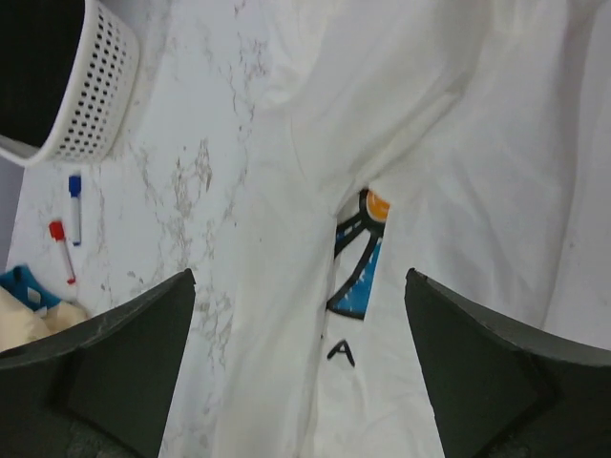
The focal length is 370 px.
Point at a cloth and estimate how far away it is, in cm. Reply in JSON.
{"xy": [431, 104], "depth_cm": 29.6}
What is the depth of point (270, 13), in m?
0.394
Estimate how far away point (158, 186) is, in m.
0.455
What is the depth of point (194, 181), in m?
0.425
